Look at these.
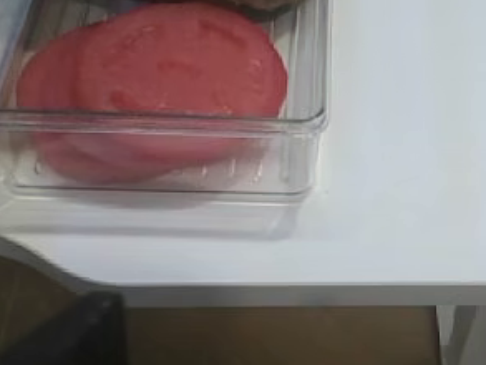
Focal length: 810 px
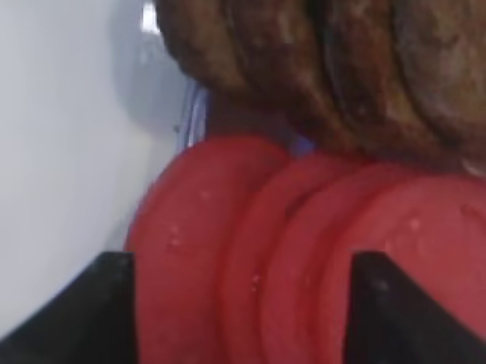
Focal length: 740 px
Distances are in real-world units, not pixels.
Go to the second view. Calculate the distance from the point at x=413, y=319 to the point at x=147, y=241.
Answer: roughly 10.7 centimeters
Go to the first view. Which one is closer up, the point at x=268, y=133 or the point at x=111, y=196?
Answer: The point at x=268, y=133, I think.
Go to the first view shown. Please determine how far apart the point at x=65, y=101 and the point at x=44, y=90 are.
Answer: Straight line: 1.3 centimeters.
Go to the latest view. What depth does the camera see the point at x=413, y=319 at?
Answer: About 9.5 centimeters from the camera.
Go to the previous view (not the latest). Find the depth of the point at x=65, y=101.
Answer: Looks like 32.2 centimeters.
